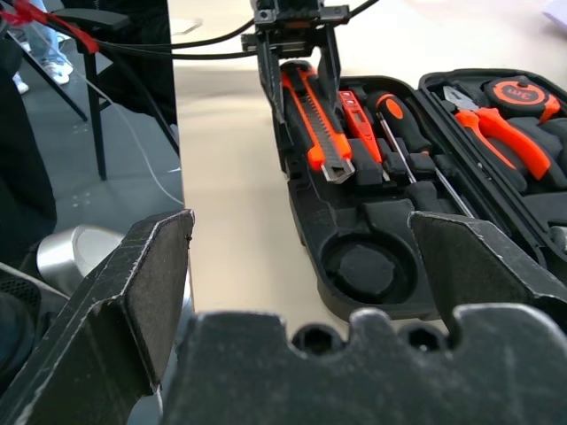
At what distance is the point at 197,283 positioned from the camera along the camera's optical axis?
8.74 inches

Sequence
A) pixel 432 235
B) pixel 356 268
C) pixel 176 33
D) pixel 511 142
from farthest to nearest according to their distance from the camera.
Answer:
pixel 176 33 > pixel 511 142 > pixel 356 268 > pixel 432 235

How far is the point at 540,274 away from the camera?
6.1 cm

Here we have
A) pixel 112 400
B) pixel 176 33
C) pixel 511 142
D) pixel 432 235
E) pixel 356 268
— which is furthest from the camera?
pixel 176 33

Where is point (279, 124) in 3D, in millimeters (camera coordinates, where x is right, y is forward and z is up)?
(-2, 276, 66)

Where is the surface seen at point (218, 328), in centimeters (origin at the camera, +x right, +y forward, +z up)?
(-0.9, 4.8, -1.7)

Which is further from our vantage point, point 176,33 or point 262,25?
point 176,33

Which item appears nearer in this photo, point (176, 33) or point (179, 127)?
point (179, 127)

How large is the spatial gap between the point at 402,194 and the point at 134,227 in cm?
22.7

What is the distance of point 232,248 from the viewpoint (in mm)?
241

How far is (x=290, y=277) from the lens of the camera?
0.743ft

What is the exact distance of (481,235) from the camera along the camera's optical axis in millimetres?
72

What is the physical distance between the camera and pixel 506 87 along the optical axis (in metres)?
0.35

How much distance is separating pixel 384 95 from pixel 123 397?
1.095 ft

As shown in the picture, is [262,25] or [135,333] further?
[262,25]

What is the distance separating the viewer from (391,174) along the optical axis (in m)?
0.27

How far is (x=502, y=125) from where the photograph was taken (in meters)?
0.30

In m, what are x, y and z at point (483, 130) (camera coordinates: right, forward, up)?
(0.179, 0.312, 0.069)

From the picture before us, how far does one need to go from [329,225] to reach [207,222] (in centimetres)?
8.9

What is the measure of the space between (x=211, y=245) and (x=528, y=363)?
8.42 inches

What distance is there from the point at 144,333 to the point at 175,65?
0.41 m

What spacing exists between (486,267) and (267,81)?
226 millimetres

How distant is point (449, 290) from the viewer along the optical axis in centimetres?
8.3
